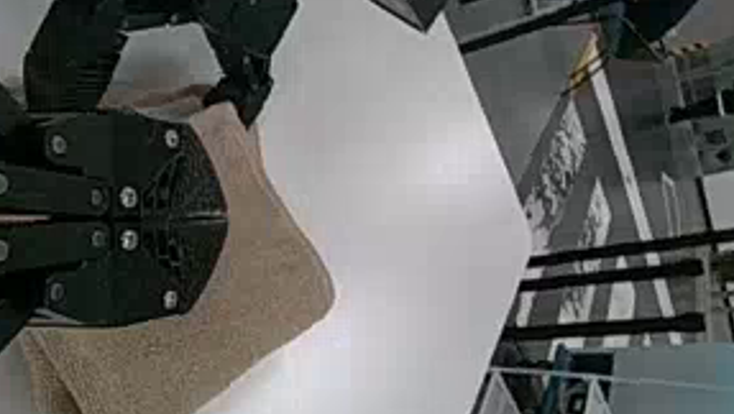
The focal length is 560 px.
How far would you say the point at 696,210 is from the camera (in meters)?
7.377

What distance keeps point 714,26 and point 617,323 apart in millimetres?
5480

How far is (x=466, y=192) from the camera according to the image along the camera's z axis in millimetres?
735

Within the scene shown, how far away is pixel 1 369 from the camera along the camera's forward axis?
29.1 cm

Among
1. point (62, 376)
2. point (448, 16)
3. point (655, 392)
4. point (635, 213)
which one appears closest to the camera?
point (62, 376)

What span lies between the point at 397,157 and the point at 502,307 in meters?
0.292

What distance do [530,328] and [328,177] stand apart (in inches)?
78.75

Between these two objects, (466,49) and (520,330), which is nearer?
(466,49)

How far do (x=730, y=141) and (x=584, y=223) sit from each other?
4249 mm

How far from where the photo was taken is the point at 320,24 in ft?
1.788

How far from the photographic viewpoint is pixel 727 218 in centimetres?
703.8

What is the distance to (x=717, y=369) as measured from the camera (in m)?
2.302

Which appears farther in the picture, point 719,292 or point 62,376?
point 719,292

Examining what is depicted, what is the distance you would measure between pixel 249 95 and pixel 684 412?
242.4cm

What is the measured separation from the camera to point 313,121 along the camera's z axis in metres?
0.512

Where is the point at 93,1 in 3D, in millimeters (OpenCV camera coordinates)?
(-134, -102, 286)

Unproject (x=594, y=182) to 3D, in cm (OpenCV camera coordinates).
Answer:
(188.5, -20.2, 445.3)

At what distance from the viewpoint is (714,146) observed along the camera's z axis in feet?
22.726

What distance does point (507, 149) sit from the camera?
308.6 cm

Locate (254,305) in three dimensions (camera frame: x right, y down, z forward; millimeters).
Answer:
(-73, 65, 371)

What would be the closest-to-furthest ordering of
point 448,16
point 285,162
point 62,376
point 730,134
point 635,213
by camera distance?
point 62,376 < point 285,162 < point 448,16 < point 635,213 < point 730,134

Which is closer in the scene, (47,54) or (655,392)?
(47,54)

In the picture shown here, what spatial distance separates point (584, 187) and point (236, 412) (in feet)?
13.797
